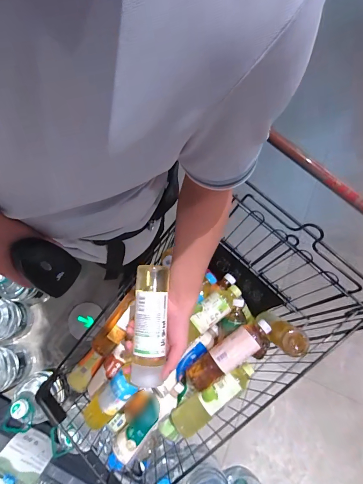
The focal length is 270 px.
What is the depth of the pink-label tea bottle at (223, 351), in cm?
64.5
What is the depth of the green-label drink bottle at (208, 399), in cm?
65.0
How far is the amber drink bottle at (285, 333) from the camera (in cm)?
67.2
